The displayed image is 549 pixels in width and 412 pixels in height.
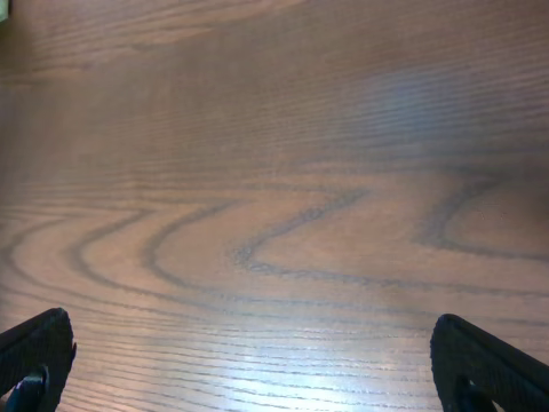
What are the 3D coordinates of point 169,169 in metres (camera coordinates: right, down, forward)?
(-0.099, -0.034, 0.345)

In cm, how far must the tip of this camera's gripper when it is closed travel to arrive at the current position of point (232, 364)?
21.2

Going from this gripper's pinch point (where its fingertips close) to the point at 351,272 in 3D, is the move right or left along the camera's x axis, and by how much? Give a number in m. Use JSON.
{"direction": "right", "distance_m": 0.061}

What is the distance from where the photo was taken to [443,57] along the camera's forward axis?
27.5 cm

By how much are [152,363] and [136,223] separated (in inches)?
4.97

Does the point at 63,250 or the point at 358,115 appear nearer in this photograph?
the point at 358,115

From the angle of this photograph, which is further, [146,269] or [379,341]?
[146,269]

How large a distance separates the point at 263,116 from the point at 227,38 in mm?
97

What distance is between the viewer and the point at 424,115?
0.892 ft

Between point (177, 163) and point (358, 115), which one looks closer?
point (358, 115)

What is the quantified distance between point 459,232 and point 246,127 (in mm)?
184

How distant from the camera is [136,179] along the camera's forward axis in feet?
1.175

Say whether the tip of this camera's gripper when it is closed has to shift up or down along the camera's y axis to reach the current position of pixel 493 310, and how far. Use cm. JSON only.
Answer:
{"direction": "down", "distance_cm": 2.9}

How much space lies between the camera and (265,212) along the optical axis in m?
0.301

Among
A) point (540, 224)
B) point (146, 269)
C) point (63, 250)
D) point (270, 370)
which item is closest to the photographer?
point (540, 224)

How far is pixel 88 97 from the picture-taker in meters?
0.409

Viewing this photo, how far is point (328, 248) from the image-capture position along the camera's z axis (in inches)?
10.90

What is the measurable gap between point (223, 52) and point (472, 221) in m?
0.257

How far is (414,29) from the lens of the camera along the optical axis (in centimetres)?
28.7

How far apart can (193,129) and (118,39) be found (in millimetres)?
171

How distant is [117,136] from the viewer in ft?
1.245

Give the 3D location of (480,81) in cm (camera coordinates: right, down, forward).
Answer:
(14.1, -8.5, 26.3)

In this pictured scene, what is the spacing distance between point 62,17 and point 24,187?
22.8 cm

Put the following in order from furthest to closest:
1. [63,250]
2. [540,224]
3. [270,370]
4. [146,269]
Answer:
[63,250]
[146,269]
[270,370]
[540,224]

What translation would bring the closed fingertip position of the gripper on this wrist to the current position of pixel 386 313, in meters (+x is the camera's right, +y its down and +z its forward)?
(0.081, 0.037, 0.160)

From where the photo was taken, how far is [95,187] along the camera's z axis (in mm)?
377

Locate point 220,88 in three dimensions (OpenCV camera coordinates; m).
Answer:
(-0.051, -0.109, 0.343)
